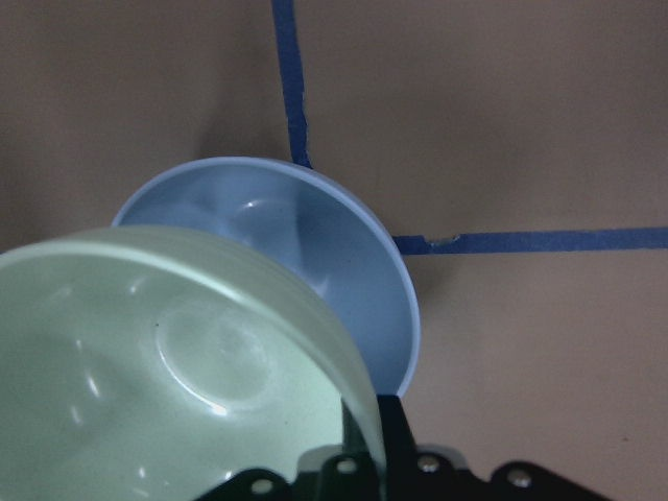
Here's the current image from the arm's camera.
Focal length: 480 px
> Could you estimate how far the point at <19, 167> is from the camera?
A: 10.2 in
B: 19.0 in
A: 10.2 in
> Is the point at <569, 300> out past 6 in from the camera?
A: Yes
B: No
A: Yes
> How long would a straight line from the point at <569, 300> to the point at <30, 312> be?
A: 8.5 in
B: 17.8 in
A: 8.5 in
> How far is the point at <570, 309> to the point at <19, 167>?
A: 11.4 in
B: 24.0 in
A: 11.4 in
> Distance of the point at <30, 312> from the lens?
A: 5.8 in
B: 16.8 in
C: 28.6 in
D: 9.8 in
A: 5.8 in
